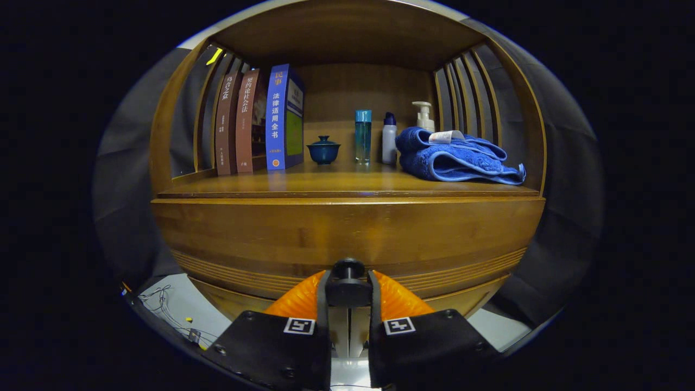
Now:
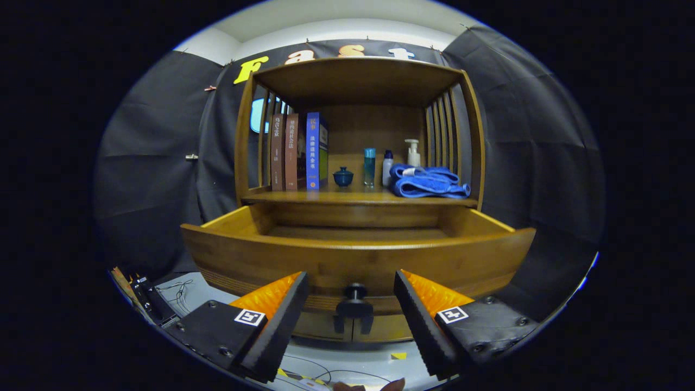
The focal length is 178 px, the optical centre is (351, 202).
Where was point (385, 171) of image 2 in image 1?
[386, 141]
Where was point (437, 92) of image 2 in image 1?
[453, 51]
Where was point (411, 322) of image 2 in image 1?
on the gripper
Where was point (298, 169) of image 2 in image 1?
[255, 142]
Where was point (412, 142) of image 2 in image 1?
[423, 105]
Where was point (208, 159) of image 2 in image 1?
[176, 148]
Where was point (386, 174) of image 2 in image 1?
[389, 146]
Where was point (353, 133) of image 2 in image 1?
[338, 95]
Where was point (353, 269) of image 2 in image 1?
moved
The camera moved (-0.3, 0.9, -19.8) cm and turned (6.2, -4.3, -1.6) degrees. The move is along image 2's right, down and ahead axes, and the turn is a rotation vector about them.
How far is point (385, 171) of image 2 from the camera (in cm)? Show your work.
In image 1: (386, 141)
Lens distortion: too large to triangulate
Depth ≈ 59.4 cm
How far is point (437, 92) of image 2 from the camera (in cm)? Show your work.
In image 1: (453, 51)
Lens distortion: too large to triangulate
Depth ≈ 42.5 cm
